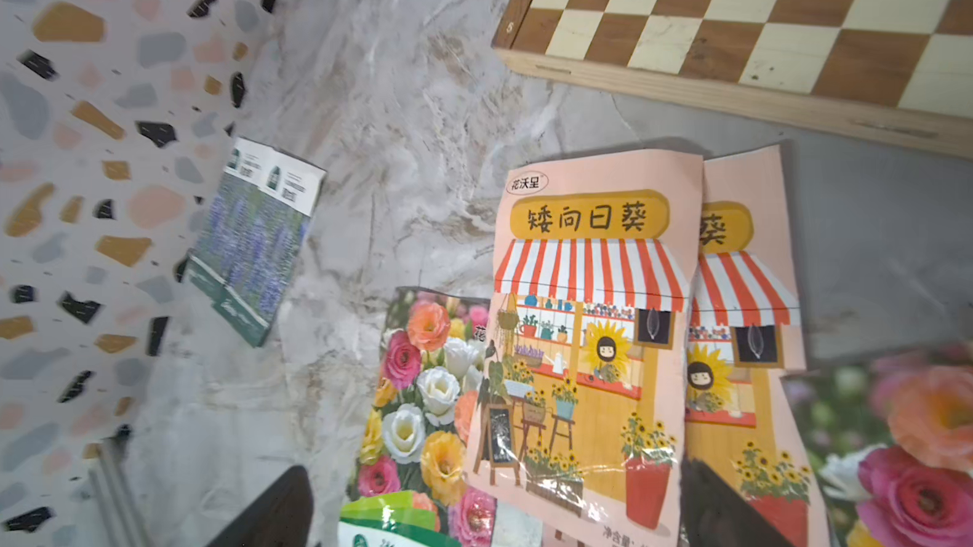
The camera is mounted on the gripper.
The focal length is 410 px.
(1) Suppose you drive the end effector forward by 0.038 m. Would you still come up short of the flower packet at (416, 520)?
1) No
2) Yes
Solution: 2
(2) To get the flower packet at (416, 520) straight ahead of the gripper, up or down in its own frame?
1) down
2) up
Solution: 1
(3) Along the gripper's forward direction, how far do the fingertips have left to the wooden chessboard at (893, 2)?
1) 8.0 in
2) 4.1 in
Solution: 2
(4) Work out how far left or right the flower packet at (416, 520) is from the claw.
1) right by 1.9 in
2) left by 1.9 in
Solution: 2
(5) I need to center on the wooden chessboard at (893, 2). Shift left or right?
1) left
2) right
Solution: 2
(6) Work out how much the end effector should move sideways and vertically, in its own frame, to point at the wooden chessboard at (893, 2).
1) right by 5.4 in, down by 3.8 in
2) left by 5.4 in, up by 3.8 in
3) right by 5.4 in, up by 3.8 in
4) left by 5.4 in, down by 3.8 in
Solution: 3
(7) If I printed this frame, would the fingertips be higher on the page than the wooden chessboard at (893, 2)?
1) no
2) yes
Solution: 1
